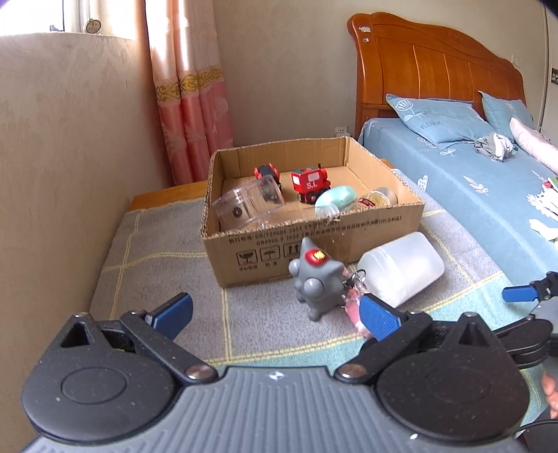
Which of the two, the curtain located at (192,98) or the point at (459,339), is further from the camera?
That would be the curtain located at (192,98).

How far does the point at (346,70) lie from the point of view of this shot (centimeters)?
118.0 centimeters from the camera.

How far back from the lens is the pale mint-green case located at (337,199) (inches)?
The pale mint-green case located at (337,199) sits about 12.1 inches away.

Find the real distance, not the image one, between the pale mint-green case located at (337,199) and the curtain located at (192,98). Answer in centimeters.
Estimated: 52.8 centimeters.

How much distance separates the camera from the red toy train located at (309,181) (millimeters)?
That's 356 millimeters.

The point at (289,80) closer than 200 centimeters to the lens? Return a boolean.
true

